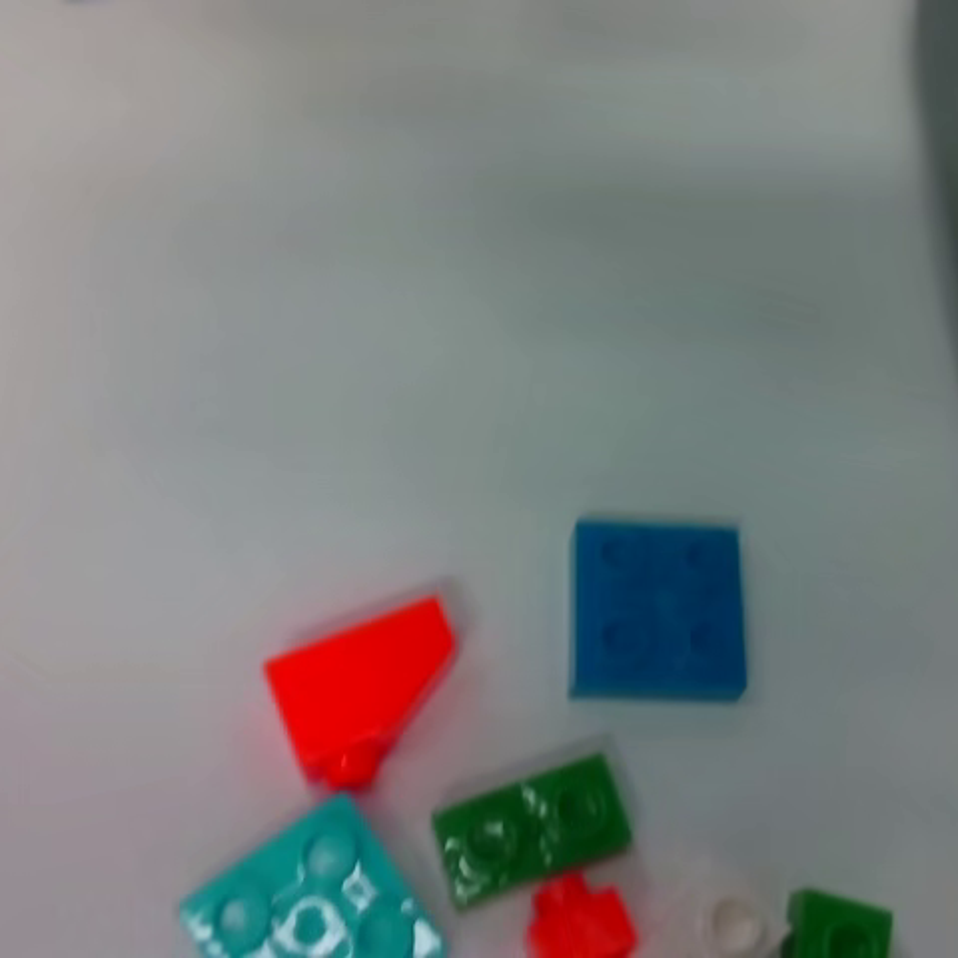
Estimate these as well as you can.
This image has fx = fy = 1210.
What width must the gripper clear to close on the small red block @ (x=352, y=687), in cm?
Answer: 2.6 cm
